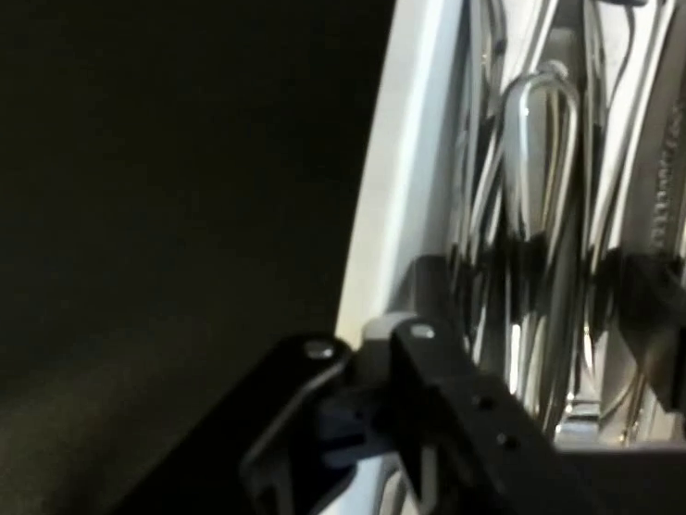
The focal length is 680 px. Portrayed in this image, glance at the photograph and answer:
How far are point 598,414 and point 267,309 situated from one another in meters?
0.091

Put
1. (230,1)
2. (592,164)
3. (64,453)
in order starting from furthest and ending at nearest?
(64,453) → (230,1) → (592,164)

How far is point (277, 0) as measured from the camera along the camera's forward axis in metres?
0.179

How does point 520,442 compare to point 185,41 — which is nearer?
point 520,442

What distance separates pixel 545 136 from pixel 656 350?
2.02 inches

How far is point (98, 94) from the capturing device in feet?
0.618

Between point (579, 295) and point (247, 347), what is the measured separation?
0.091 metres

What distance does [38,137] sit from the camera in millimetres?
192

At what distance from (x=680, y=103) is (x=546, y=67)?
32 millimetres

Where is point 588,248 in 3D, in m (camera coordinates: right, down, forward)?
(0.056, -0.002, 0.149)

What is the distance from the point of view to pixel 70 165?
192mm

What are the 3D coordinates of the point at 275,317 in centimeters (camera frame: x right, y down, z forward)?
(-1.8, 1.6, 19.1)

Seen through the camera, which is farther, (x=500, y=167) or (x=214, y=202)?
(x=214, y=202)

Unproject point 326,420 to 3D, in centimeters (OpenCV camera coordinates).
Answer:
(-0.3, 2.7, 11.4)

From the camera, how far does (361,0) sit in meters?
0.176

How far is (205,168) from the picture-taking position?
7.37 inches

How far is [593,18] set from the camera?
0.459 feet

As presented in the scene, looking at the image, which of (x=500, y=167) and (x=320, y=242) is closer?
(x=500, y=167)

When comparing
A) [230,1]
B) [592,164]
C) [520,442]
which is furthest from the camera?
[230,1]

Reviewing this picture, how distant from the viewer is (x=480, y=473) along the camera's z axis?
8.2 cm

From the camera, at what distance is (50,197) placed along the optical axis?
0.194 meters

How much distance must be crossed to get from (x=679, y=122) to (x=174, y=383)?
148mm

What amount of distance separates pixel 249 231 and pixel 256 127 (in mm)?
28
